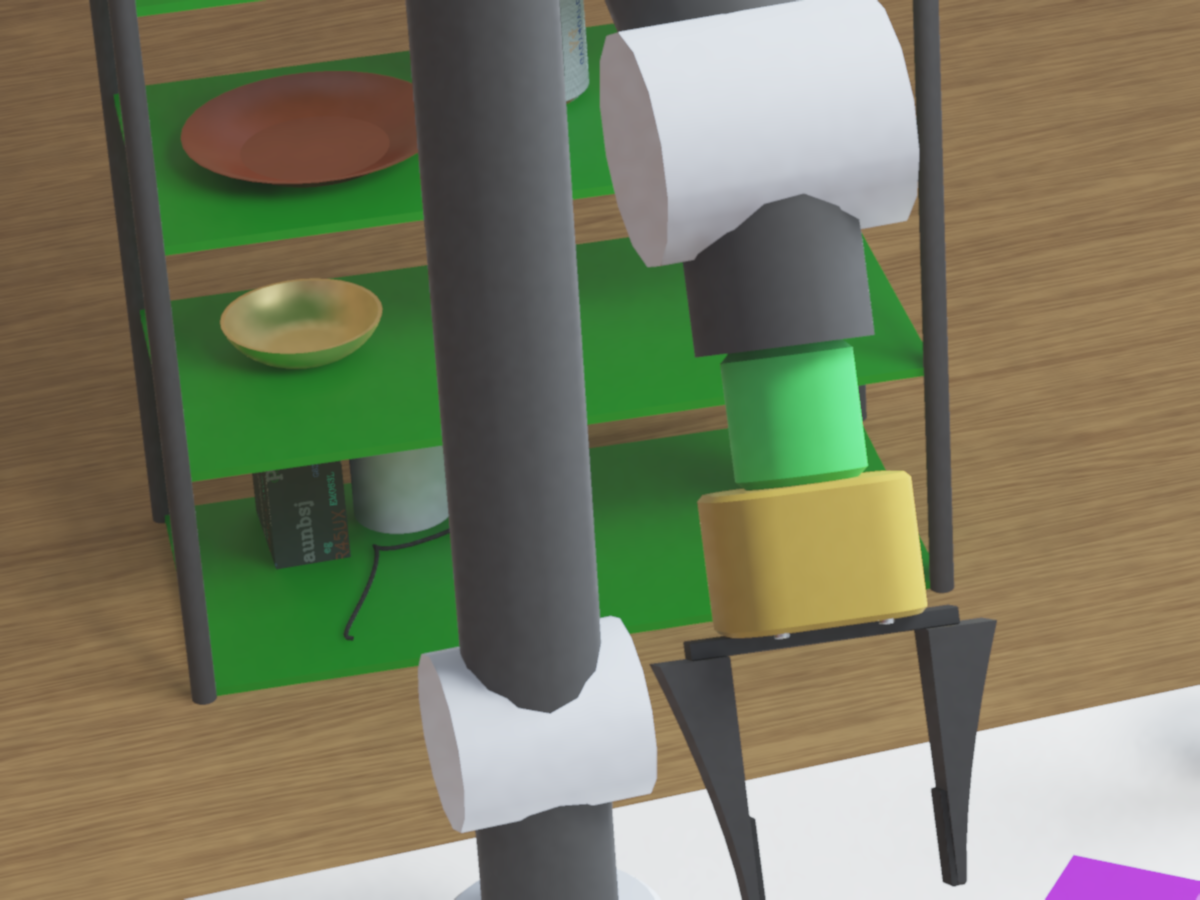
<question>Is pixel (912,549) or is pixel (438,717) the farther one from the camera?</question>
<answer>pixel (438,717)</answer>
<question>I need to know which is nearer the camera, pixel (635,801) or pixel (783,471).</question>
<answer>pixel (783,471)</answer>
<question>Which is the closer of the two, pixel (1012,645) or pixel (492,753)?</question>
<answer>pixel (492,753)</answer>
<question>If you measured straight from pixel (492,753) to pixel (635,801) with a ruler, what would you get?</question>
<answer>1.53 m</answer>
<question>If I drew a straight line from pixel (438,717) to pixel (783,471), how long would it be?</question>
<answer>0.50 m</answer>
